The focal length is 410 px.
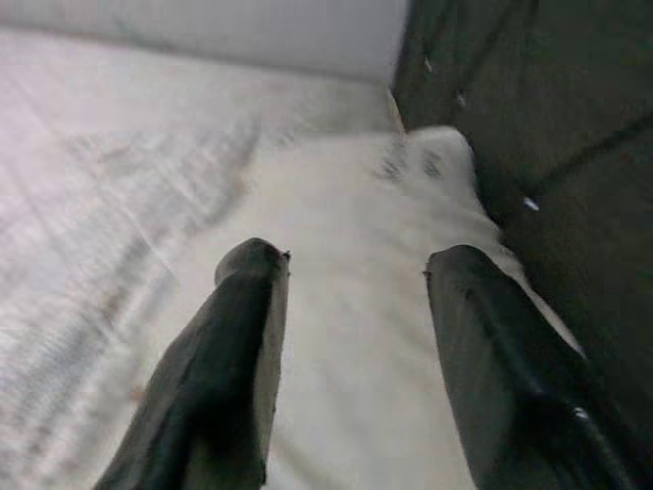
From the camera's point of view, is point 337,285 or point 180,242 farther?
point 180,242

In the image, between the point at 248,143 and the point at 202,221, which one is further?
the point at 248,143

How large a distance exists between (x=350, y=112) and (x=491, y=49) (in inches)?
22.11

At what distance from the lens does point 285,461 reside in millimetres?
205

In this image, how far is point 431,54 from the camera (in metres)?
0.750

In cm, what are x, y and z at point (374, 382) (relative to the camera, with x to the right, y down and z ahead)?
(2.7, 8.2, 24.0)

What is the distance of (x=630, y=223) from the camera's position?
250mm

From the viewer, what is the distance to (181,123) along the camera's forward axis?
0.837m

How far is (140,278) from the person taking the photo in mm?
487

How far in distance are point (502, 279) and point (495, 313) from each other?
13mm

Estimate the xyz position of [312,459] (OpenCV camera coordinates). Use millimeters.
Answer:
(-8, 110, 208)

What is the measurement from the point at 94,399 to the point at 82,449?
43 mm

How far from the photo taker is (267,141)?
2.725 feet

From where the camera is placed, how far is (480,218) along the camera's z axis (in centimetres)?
40.6

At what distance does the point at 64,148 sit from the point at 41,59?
0.460 metres

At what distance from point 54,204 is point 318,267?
1.502ft

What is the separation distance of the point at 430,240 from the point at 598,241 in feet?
0.414

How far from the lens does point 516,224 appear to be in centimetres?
37.7

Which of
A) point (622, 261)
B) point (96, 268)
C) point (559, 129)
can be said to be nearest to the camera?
point (622, 261)

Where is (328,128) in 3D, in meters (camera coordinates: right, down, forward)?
(0.000, -0.250, 0.925)

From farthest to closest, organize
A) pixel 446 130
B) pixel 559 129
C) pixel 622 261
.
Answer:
pixel 446 130
pixel 559 129
pixel 622 261

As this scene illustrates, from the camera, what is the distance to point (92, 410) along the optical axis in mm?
357
